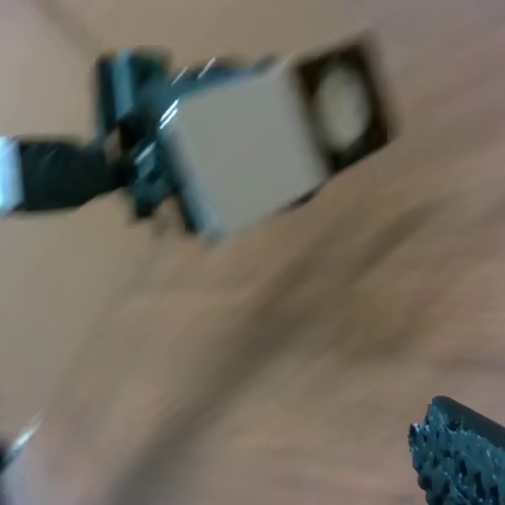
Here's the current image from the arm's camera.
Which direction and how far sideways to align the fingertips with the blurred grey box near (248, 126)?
2.3 cm right

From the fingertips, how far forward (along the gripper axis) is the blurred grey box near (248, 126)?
17.2 cm

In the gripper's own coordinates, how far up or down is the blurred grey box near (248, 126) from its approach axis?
3.1 cm up

